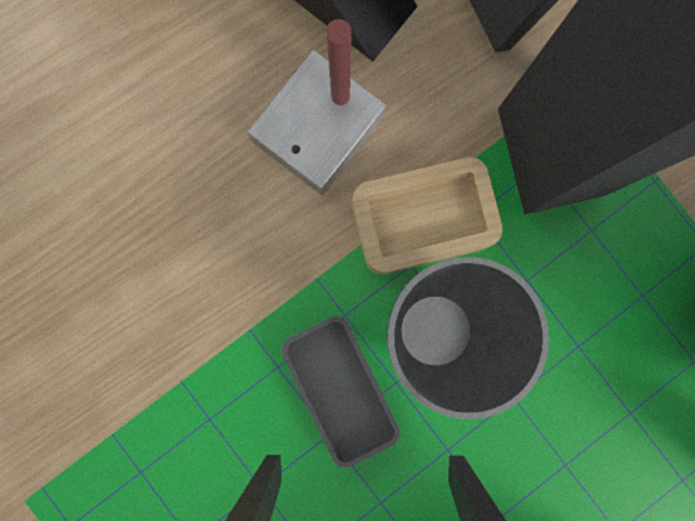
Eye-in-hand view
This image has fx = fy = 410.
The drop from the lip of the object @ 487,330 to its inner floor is 6.5 cm.
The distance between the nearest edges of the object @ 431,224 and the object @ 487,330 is 1.2 cm.
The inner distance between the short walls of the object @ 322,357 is 7.5 cm.
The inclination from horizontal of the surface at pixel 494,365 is 79 deg.
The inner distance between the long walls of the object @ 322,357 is 3.6 cm.
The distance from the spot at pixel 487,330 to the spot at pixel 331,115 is 15.0 cm.
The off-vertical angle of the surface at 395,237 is 90 deg.
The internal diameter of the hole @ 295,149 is 0.5 cm.
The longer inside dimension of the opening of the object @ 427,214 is 6.2 cm.
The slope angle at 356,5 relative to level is 38 deg.
